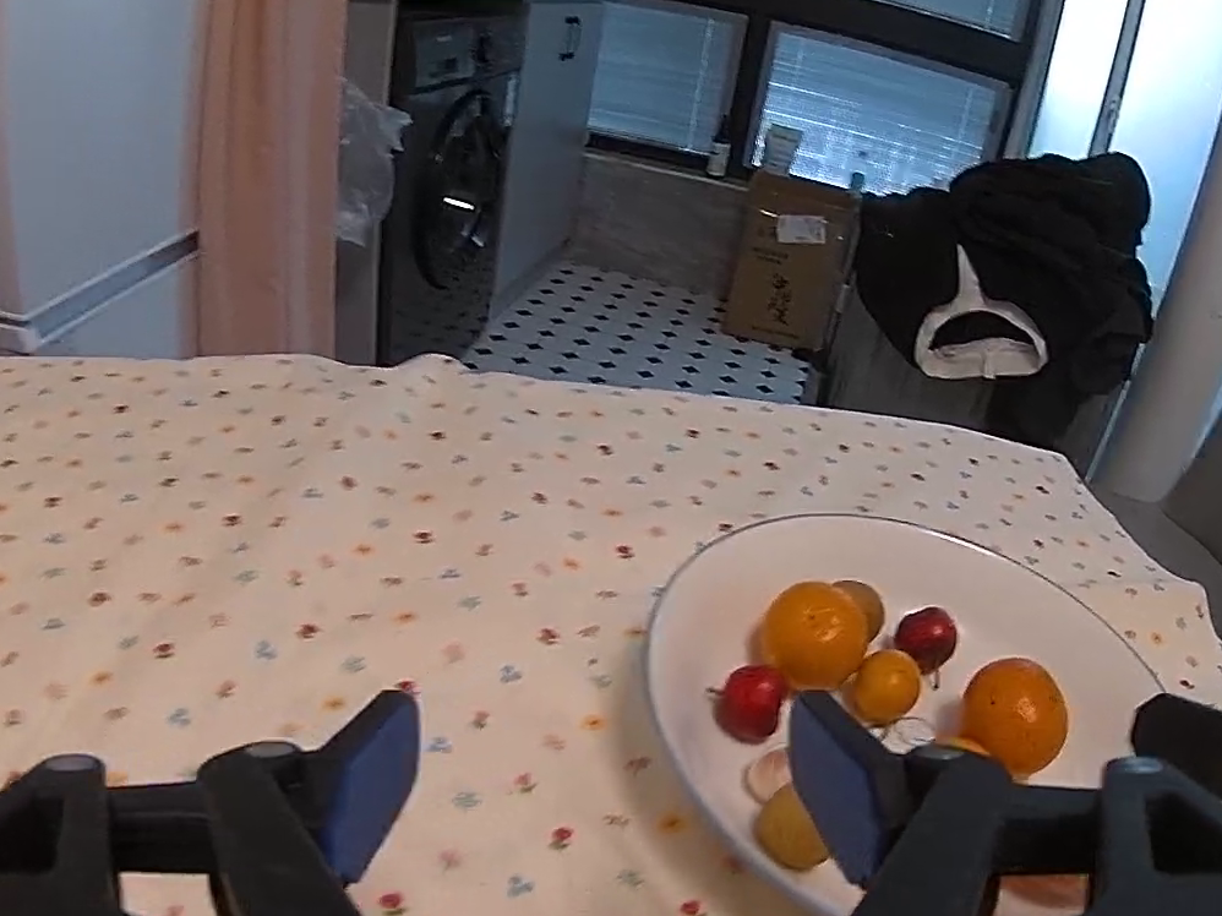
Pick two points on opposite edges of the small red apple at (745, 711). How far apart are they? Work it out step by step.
Real size ≈ 2.7 cm
Edges: (737, 740), (760, 665)
Size in the image = √((760 - 737)² + (740 - 665)²) = 78 px
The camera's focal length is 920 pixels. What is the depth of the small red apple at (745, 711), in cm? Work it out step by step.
Distance from the camera = focal length · real size / size in the image = 920 · 2.7 / 78 = 31.8 cm
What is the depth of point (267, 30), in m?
1.000
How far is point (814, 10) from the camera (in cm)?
240.8
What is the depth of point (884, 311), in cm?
117.6
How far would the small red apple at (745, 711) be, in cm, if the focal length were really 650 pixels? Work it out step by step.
Distance from the camera = focal length · real size / size in the image = 650 · 2.7 / 78 = 22.5 cm
